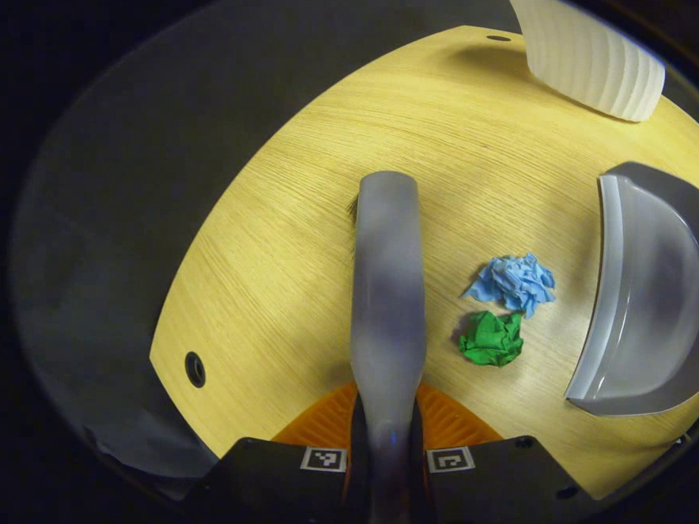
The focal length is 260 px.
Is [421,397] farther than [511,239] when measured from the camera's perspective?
No

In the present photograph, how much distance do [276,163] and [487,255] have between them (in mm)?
228

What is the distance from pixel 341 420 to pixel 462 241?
14.7 cm

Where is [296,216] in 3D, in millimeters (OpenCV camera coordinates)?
(-47, -45, 213)

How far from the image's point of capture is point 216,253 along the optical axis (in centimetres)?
23.7

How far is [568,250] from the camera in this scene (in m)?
0.132

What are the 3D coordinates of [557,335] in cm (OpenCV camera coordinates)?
(14.1, 5.8, 12.1)

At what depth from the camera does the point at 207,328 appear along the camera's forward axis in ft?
0.720

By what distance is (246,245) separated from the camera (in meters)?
0.224

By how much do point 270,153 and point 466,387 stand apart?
0.314 metres

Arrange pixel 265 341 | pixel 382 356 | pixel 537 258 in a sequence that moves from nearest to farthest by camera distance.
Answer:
pixel 382 356 → pixel 537 258 → pixel 265 341

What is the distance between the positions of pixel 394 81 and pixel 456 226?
0.245 m

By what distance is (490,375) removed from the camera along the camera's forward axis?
132 millimetres

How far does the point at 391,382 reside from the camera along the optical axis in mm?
89

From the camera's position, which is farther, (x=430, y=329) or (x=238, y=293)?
(x=238, y=293)

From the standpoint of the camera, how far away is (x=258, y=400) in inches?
7.16

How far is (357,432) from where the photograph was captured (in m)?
0.083

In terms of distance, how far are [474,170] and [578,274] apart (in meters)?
0.126

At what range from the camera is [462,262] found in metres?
0.159

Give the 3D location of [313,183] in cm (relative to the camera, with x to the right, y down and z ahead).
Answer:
(-3.4, -8.0, 21.7)

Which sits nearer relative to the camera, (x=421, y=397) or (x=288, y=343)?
(x=421, y=397)

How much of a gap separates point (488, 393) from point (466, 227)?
13.7 centimetres

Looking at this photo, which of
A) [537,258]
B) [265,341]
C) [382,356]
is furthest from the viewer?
[265,341]
